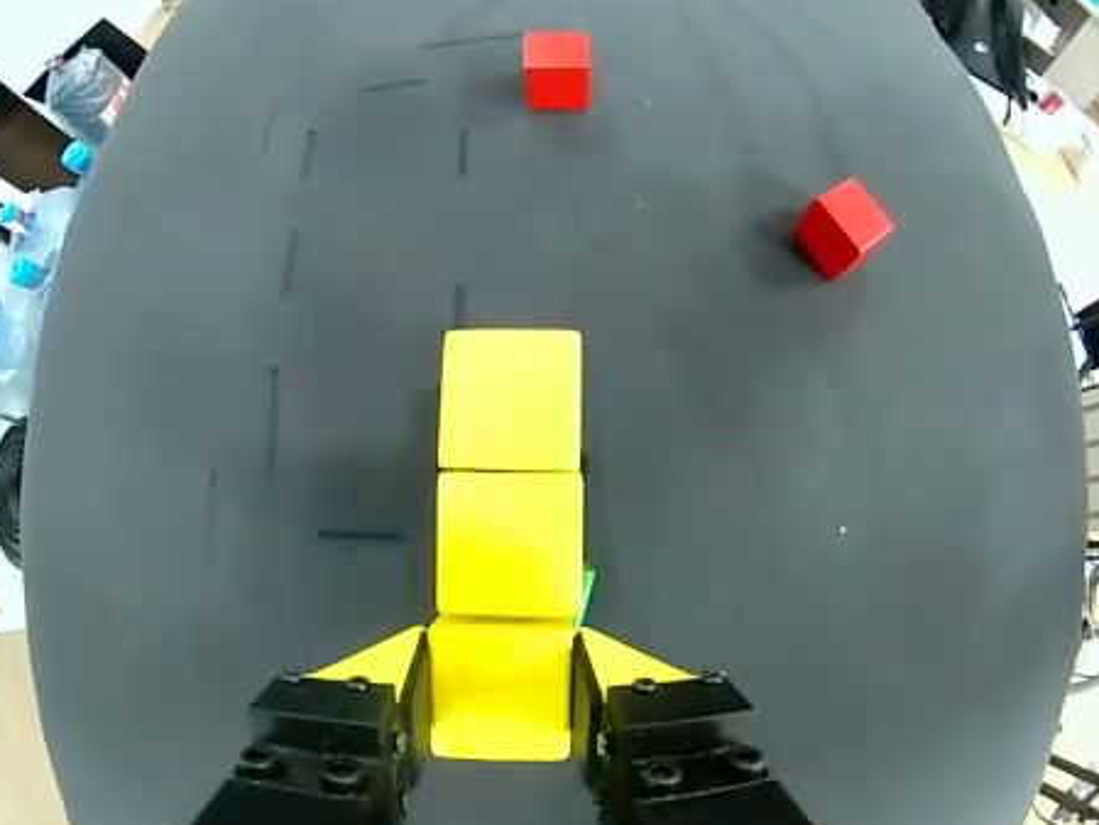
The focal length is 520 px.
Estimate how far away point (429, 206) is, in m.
0.22
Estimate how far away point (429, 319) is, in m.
0.21
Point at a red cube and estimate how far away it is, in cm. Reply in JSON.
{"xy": [559, 62], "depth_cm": 18.8}
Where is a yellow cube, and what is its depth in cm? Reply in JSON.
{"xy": [510, 380], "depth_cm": 11.0}
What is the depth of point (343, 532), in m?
0.20
